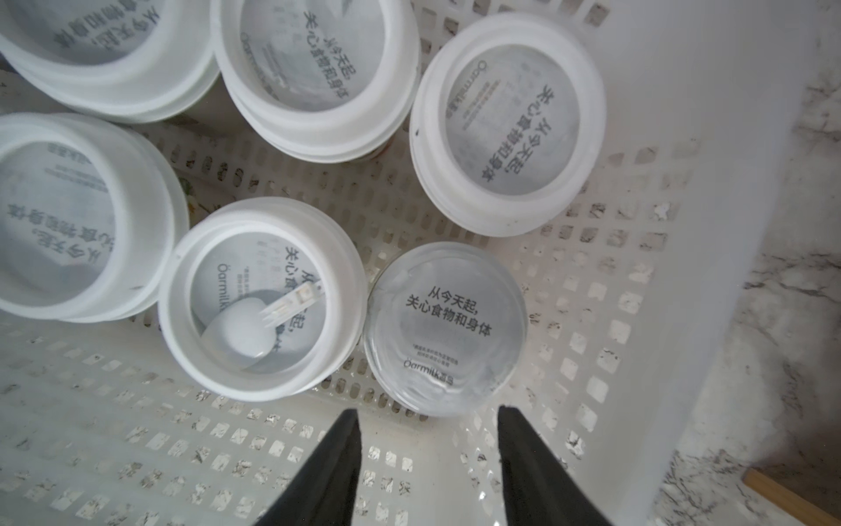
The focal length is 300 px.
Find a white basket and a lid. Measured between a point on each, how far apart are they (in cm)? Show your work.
White basket: at (124, 446), depth ≈ 13.5 cm
Lid: at (445, 325), depth ≈ 13.0 cm
Gap in the image plane ≈ 15.6 cm
Depth gap = 13.5 - 13.0 = 0.5 cm
Distance = sqrt(gap in the image plane^2 + depth gap^2) = sqrt(15.6^2 + 0.5^2) = 15.6 cm
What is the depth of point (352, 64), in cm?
9.8
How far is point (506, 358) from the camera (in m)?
0.130
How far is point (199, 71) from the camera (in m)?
0.104
